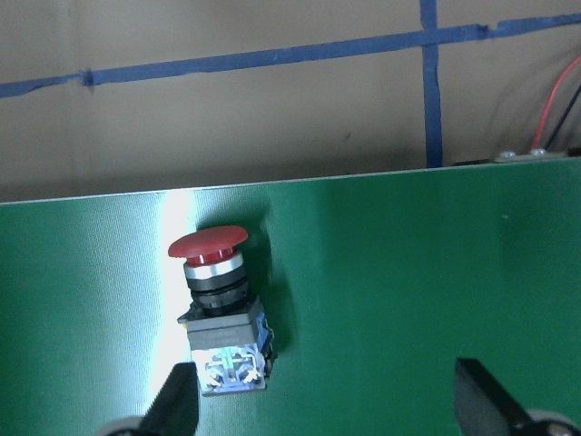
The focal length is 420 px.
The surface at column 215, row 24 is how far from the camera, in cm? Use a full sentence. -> The z-distance from the camera to the surface at column 215, row 24 is 28.6 cm.
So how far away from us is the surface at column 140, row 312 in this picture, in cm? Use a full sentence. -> From where the picture was taken, the surface at column 140, row 312 is about 23.7 cm away.
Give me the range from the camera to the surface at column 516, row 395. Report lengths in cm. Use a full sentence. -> From the lens, the surface at column 516, row 395 is about 21.4 cm away.
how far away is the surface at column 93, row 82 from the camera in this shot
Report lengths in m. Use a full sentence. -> The range from the camera to the surface at column 93, row 82 is 0.300 m.
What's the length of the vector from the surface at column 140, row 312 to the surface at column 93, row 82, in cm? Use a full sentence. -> The vector from the surface at column 140, row 312 to the surface at column 93, row 82 has a length of 17.3 cm.
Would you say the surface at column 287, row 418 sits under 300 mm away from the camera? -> yep
